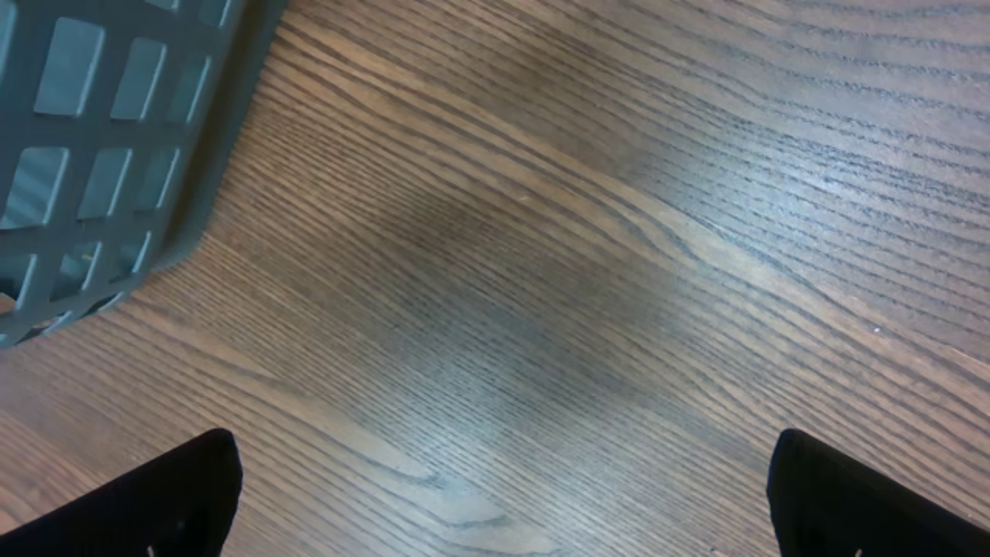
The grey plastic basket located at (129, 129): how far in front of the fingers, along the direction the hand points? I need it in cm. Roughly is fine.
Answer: 10
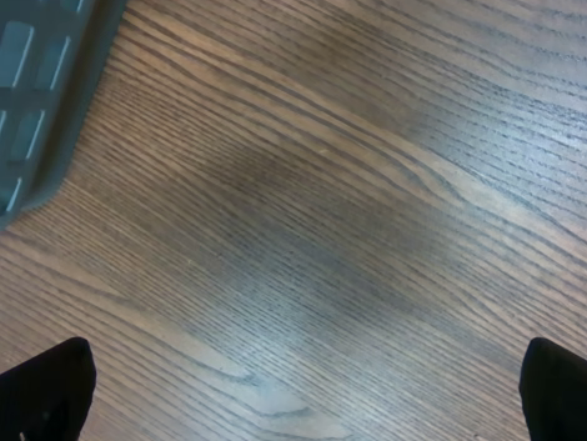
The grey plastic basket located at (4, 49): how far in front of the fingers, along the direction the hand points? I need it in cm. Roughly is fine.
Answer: 10
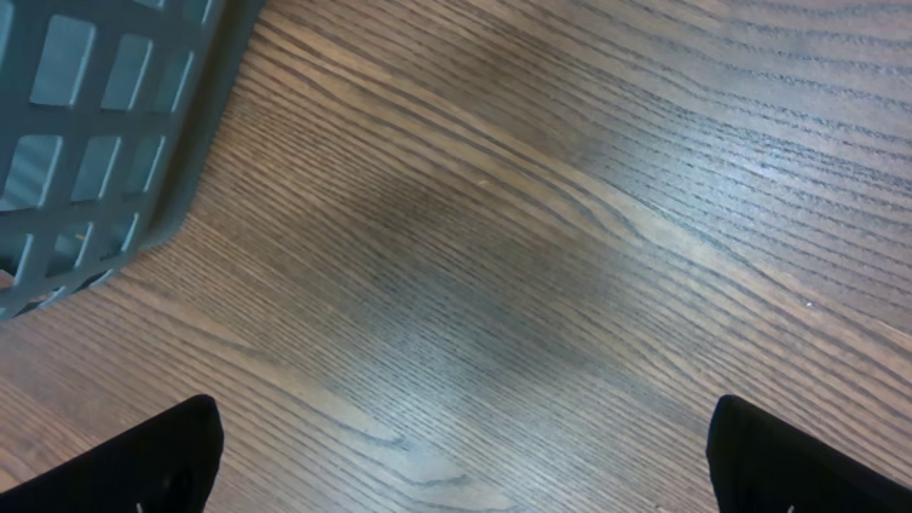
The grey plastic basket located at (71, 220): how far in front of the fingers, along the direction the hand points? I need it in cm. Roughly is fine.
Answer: 8
